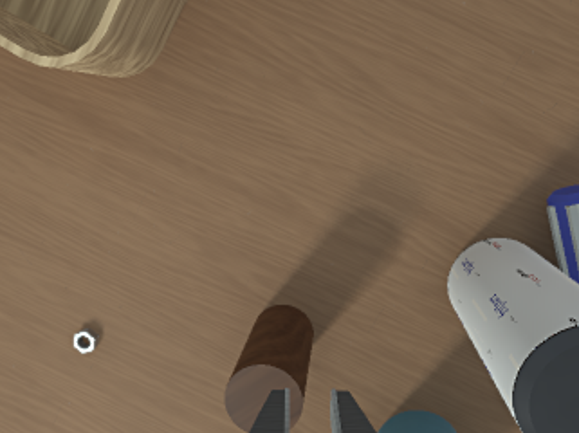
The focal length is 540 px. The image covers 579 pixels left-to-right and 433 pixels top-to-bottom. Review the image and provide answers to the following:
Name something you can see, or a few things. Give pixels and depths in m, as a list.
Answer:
- nut (82, 343): 0.340 m
- can (563, 358): 0.175 m
- cylinder (271, 365): 0.245 m

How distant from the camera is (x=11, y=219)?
33.2 centimetres

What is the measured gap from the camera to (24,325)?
1.130 ft

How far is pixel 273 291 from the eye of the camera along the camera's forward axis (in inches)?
12.71

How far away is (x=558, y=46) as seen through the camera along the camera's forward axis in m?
0.283

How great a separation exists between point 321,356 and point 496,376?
0.453 ft

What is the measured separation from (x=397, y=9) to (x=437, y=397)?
0.729ft

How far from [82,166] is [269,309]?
139mm

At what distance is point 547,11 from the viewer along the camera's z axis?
0.919 ft

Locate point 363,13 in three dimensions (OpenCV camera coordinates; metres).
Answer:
(0.039, -0.106, 0.290)

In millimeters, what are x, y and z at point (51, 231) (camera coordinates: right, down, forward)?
(-145, 10, 331)

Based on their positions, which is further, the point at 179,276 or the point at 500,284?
the point at 179,276

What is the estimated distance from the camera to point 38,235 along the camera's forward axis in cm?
33.2

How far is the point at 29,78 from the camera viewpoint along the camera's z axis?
1.032ft

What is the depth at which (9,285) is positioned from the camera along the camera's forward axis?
340 millimetres

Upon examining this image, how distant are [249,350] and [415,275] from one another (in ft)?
0.355
